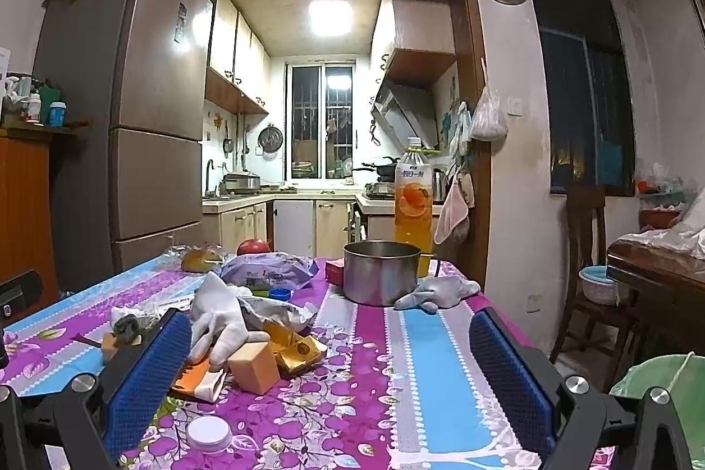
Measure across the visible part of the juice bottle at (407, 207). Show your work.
Actual span ≈ 7.9 cm
Edges: (394, 207), (431, 207)
Span in the image = 431 - 394 = 37 px
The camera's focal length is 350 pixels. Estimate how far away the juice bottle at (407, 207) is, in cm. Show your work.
Depth = focal length * actual span / span in the image = 350 * 7.9 / 37 = 74.7 cm
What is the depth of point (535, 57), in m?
1.433
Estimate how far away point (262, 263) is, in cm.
63.1
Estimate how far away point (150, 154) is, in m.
1.045
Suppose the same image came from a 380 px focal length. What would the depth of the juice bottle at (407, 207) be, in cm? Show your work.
Depth = focal length * actual span / span in the image = 380 * 7.9 / 37 = 81.1 cm
